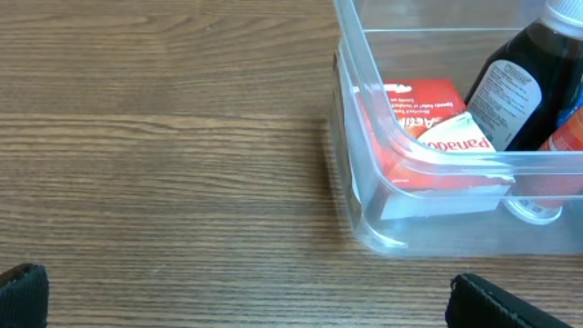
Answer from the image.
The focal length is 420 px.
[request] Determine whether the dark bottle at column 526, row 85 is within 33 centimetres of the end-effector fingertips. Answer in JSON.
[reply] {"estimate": true}
